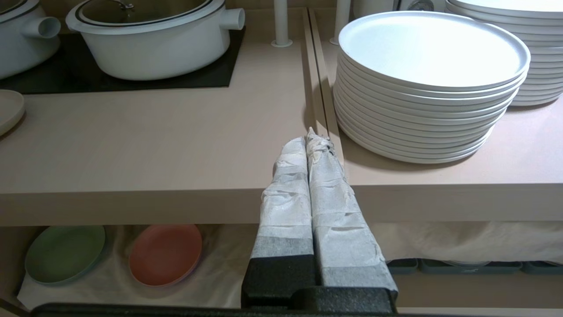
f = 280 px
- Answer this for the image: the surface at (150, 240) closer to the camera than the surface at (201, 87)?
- No.
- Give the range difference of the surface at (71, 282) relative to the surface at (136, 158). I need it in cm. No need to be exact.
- 29 cm.
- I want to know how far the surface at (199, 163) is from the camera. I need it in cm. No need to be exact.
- 41 cm.
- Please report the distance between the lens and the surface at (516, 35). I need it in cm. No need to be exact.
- 40 cm.
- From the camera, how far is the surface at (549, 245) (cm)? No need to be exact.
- 65 cm.
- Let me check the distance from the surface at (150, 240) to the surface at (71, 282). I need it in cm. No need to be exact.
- 21 cm.
